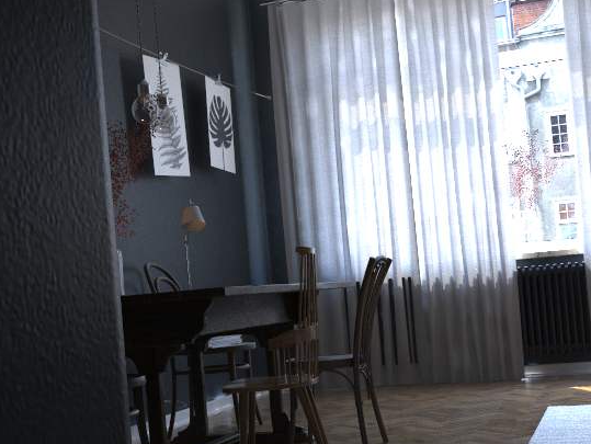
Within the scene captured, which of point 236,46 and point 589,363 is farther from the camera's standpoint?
point 236,46

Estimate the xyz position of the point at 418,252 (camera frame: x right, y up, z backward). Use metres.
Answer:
(0.84, -0.21, -6.64)

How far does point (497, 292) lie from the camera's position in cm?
642

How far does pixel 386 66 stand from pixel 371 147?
0.57 m

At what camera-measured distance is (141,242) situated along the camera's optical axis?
17.4ft

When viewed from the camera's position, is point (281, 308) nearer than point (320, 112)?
Yes

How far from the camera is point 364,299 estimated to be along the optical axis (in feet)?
13.1

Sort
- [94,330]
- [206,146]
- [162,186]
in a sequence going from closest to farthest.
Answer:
1. [94,330]
2. [162,186]
3. [206,146]

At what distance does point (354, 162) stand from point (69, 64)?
559 centimetres

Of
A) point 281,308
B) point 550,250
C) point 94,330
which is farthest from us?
point 550,250

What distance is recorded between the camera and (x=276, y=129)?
700cm

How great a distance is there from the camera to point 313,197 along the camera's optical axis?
6.91 meters

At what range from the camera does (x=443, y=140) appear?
6.59 metres

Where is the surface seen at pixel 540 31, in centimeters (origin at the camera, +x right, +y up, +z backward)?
(170, 132, -685)

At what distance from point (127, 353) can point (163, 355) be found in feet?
0.46

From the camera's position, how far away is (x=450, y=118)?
259 inches

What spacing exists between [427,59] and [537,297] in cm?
177

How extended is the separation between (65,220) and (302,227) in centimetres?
576

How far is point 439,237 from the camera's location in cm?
657

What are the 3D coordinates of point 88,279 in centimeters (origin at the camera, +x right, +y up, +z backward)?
(-27, -7, -126)

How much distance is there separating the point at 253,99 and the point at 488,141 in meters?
1.78

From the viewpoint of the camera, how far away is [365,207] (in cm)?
680

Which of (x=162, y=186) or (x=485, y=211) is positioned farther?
(x=485, y=211)
